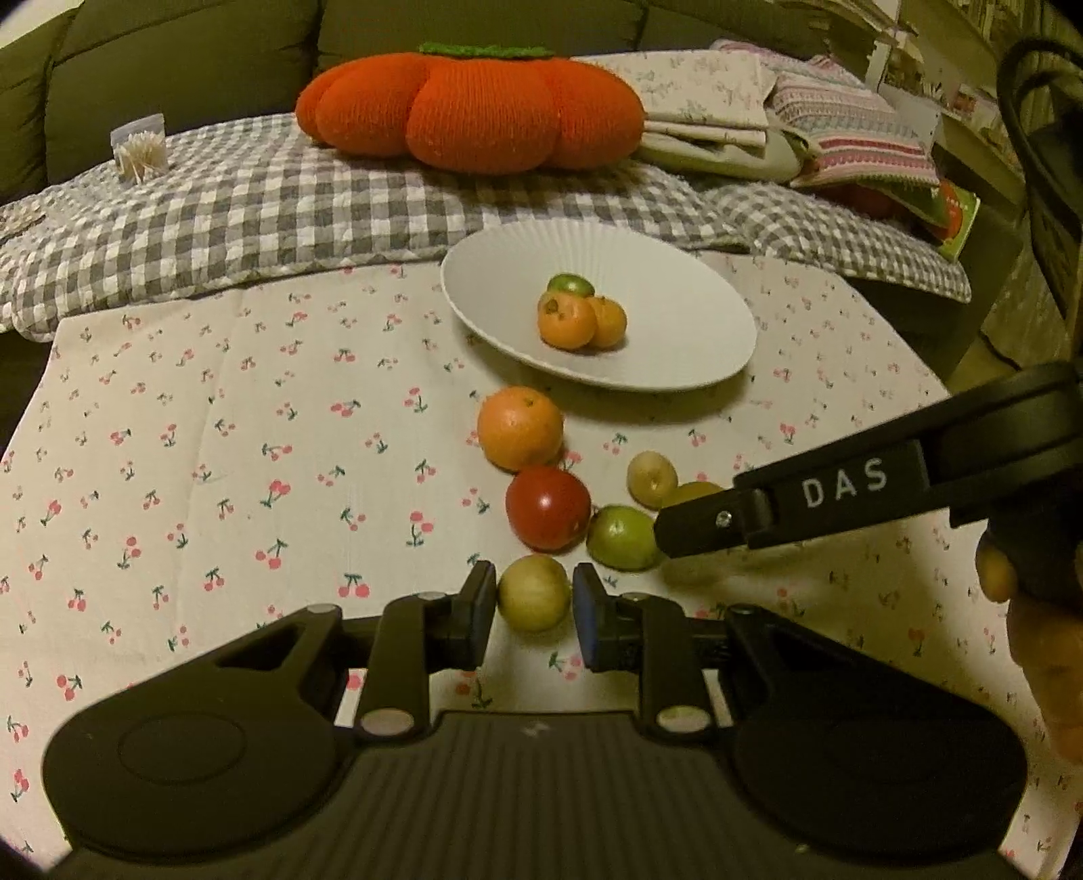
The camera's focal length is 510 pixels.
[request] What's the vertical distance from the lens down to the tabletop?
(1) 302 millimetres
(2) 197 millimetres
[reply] 2
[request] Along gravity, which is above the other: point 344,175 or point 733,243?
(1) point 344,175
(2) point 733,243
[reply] 1
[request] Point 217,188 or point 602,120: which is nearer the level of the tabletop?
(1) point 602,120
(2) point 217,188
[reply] 2
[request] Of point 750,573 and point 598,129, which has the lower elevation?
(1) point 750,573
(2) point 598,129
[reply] 1
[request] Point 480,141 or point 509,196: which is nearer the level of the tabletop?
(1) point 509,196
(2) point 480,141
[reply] 1
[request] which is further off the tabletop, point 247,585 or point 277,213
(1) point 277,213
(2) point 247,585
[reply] 1
